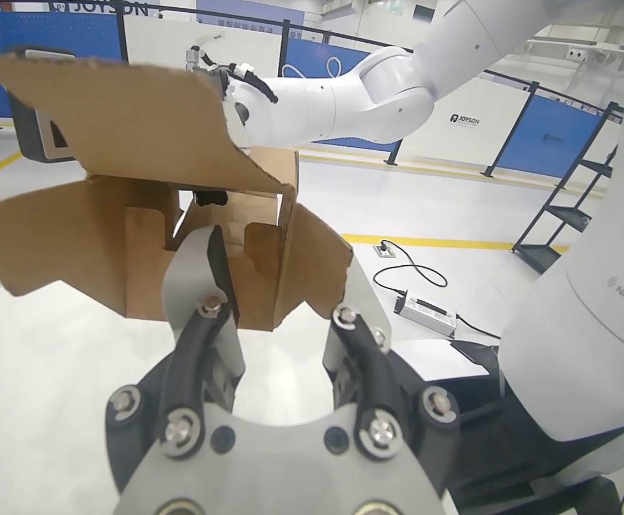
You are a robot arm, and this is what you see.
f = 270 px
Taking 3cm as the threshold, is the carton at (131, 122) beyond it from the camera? yes
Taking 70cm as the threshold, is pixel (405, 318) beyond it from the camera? yes
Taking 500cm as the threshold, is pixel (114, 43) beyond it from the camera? no
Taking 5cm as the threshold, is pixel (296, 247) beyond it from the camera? yes
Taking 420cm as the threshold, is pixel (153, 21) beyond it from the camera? no
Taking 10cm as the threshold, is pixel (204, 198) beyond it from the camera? yes
